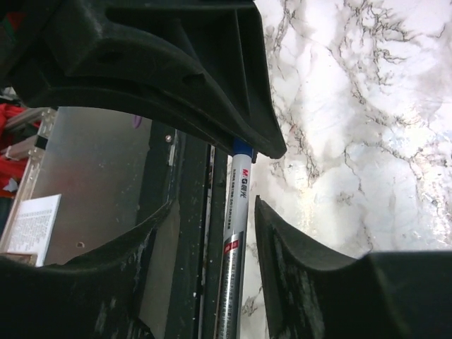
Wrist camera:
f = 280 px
Should the robot move its gripper left or right to get away from the blue cap @ (241, 147)?
Left
camera frame: the location of the marker @ (234, 239) relative to the blue cap @ (241, 147), as left/right, up/down, forward/back distances?
Left 0 cm / down 4 cm / back 2 cm
